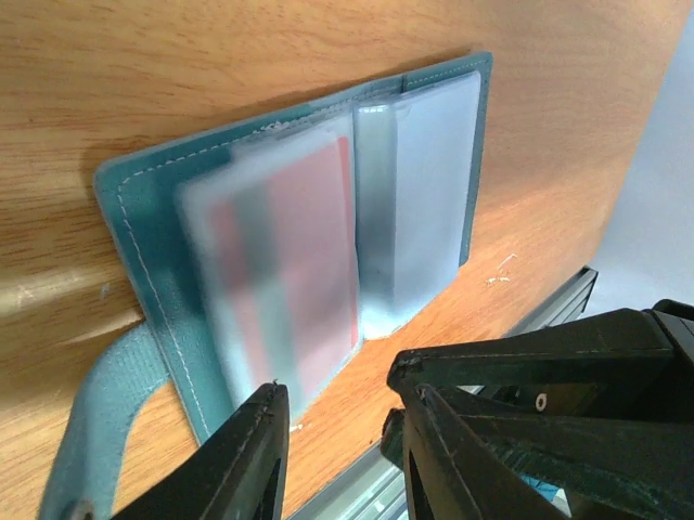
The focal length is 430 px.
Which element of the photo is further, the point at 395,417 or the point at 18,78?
the point at 395,417

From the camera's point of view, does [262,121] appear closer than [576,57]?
Yes

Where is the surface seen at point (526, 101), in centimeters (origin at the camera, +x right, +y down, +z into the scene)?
(9.9, -8.4, 22.8)

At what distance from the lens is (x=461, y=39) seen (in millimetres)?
164

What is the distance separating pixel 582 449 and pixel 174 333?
0.327 feet

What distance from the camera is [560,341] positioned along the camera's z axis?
124mm

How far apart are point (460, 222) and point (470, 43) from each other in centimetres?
7.3

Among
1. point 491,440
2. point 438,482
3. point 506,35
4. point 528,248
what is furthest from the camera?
point 528,248

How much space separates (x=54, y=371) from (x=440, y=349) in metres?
0.100

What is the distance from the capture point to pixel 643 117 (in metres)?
0.495

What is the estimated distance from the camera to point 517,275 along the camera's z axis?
33.7 centimetres

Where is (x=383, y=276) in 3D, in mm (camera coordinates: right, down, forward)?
(15, 8, 161)

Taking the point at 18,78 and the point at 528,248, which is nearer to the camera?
the point at 18,78

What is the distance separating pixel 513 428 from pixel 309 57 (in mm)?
107

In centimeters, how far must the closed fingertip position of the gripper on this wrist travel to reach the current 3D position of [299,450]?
10.4

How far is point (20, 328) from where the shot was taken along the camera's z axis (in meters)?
0.085

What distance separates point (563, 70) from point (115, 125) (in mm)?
259

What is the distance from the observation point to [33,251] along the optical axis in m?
0.082

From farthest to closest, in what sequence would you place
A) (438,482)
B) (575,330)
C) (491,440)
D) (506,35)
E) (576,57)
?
(576,57) → (506,35) → (575,330) → (491,440) → (438,482)

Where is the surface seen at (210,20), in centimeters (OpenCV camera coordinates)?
(-2.9, -5.2, 9.2)

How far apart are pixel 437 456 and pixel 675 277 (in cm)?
67.2

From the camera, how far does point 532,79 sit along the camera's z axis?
0.226m

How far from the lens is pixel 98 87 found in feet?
0.264

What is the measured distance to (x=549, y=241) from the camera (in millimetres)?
371

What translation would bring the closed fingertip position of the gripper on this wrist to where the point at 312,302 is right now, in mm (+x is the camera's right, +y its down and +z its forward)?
(-10, -19, 38)

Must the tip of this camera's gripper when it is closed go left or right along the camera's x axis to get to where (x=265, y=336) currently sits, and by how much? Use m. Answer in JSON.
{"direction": "left", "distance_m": 0.023}

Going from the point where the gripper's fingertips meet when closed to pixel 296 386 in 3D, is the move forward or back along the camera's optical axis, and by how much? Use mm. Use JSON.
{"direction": "forward", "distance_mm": 46}
